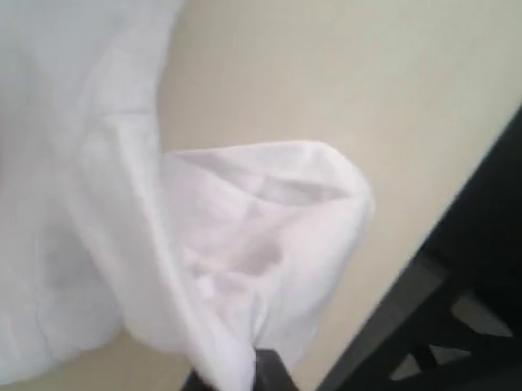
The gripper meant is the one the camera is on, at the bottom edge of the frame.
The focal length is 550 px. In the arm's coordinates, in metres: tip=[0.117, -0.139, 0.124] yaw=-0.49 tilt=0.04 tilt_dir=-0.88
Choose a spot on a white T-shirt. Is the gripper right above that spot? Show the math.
White T-shirt: pixel (250, 222)
Going straight down, the gripper lands at: (229, 211)
Gap right in the picture ≈ 0.009 m
Gap up in the picture ≈ -0.004 m
Picture right, in the arm's axes = (cos(yaw), sin(yaw)) = (cos(-0.49), sin(-0.49)) = (0.882, -0.471)
Picture up, in the arm's axes = (-sin(yaw), cos(yaw)) = (0.471, 0.882)
Move = gap right × picture right + gap up × picture up = 0.009 × (0.882, -0.471) + (-0.004) × (0.471, 0.882) = (0.006, -0.008) m
Goal = tip + move = (0.117, -0.139) + (0.006, -0.008) = (0.123, -0.147) m
Length of the move = √(0.006² + (-0.008)²) = 0.010 m
Lined up (within 0.02 m)? 0.010 < 0.02, so yes
